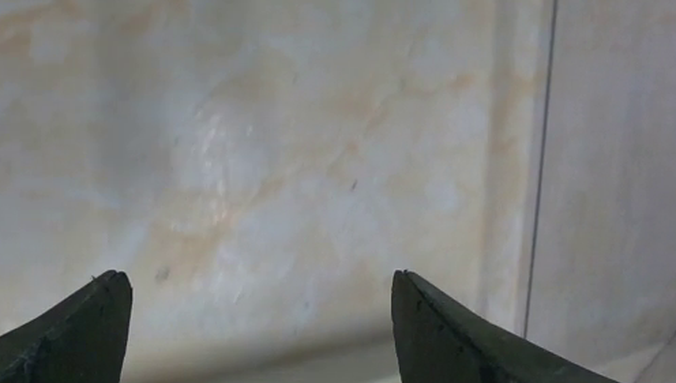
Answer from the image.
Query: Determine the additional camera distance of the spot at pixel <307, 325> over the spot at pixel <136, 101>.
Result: 56 millimeters.
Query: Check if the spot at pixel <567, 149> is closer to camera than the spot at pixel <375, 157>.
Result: No.
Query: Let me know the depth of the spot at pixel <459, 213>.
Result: 281 millimeters.
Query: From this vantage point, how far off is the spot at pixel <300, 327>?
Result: 248 millimeters.
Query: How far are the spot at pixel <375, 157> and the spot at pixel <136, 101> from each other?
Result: 101 millimeters.
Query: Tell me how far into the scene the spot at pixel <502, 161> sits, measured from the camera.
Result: 288 millimeters.
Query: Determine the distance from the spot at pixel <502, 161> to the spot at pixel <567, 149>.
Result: 43 millimeters.
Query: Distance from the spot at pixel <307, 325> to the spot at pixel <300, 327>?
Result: 3 millimeters.
